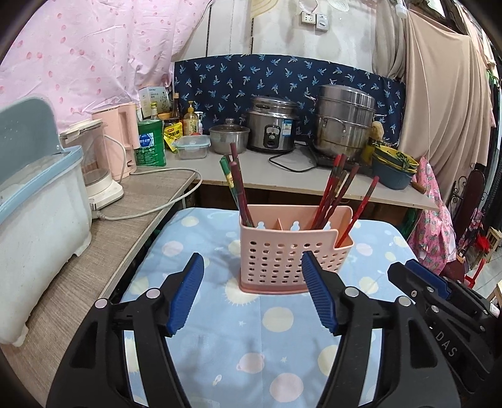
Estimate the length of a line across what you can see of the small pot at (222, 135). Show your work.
Actual span ~ 17.4 cm
Edge pixels: (209, 137), (248, 135)
Span in pixels = sqrt((248 - 209)**2 + (137 - 135)**2) = 39 px
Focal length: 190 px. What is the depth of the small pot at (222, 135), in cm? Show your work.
Distance = focal length * actual span / span in pixels = 190 * 17.4 / 39 = 84.8 cm
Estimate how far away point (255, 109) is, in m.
0.805
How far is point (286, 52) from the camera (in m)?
0.896
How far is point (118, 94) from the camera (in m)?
0.560
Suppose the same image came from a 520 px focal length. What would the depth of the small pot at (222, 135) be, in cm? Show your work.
Distance = focal length * actual span / span in pixels = 520 * 17.4 / 39 = 232.0 cm
